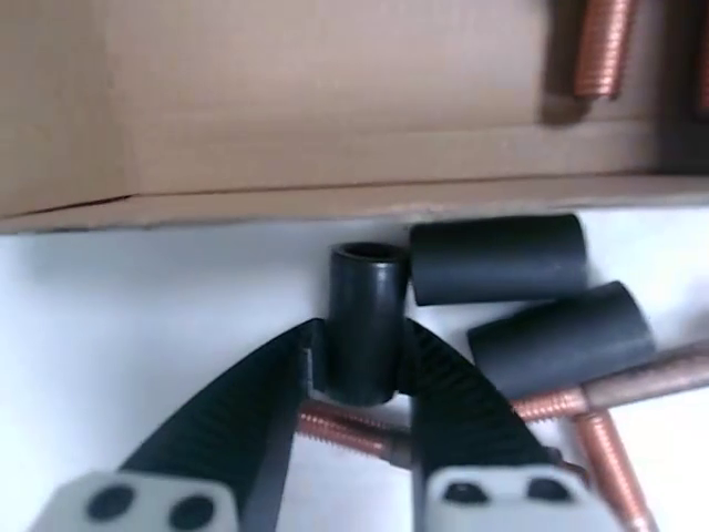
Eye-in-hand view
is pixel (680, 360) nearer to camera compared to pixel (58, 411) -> Yes.
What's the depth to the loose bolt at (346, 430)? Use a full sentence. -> In this image, the depth of the loose bolt at (346, 430) is roughly 116 millimeters.
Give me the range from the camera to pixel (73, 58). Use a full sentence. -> The camera is separated from pixel (73, 58) by 106 millimeters.
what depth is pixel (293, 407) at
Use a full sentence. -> Pixel (293, 407) lies at roughly 108 millimeters from the camera.
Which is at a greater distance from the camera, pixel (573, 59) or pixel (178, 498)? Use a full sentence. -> Between pixel (573, 59) and pixel (178, 498), the greater distance from the camera belongs to pixel (573, 59).
